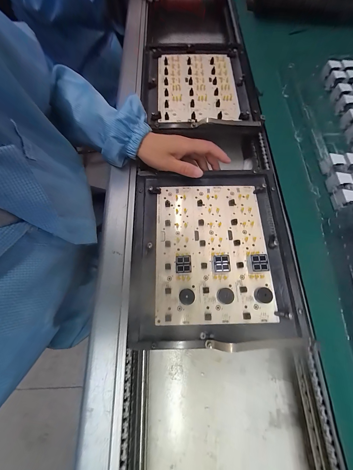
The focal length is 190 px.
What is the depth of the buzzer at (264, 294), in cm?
25.9
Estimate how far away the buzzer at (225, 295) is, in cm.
25.7
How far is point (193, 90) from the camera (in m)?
0.389
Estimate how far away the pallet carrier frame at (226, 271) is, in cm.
28.0
